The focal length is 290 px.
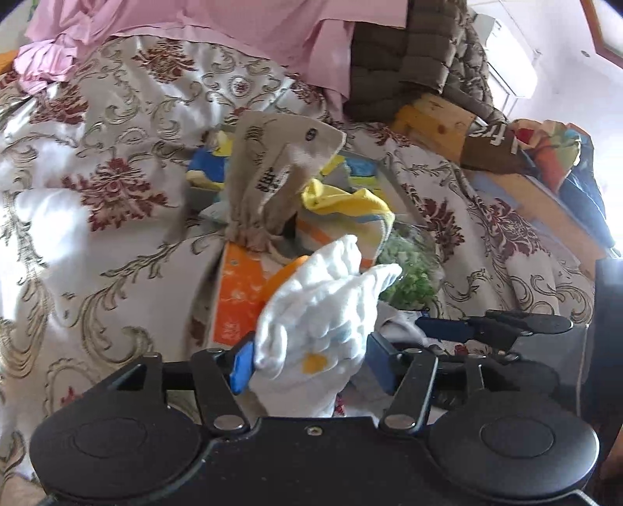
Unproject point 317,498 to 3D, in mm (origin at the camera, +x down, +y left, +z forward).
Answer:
(41, 0, 40)

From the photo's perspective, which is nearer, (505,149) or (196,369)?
(196,369)

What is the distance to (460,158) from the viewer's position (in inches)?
24.85

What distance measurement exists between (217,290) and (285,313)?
9.4 centimetres

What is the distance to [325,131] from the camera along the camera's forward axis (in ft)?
0.822

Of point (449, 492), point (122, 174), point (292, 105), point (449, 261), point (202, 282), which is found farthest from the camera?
point (292, 105)

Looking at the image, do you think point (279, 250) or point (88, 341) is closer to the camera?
point (88, 341)

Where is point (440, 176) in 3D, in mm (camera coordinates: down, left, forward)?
(-203, -276, 580)

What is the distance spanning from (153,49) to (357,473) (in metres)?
0.809

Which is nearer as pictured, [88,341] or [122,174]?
[88,341]

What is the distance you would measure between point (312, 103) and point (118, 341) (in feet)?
2.339

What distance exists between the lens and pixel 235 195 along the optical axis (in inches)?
10.48

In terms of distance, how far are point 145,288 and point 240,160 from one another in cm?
14.8

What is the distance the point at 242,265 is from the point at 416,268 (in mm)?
208

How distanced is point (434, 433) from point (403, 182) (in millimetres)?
550

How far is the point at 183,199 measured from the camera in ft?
1.168

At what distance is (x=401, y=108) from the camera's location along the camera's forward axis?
77.5 centimetres

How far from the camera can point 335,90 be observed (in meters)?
0.742

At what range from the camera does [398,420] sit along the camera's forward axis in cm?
6.0

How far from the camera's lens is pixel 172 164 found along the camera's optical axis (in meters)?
0.410

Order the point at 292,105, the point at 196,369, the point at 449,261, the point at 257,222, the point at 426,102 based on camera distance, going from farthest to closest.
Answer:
1. the point at 426,102
2. the point at 292,105
3. the point at 449,261
4. the point at 257,222
5. the point at 196,369

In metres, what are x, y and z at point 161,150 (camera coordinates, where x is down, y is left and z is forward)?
(-0.200, 0.260, 0.416)

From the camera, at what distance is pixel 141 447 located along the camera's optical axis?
4.5 centimetres
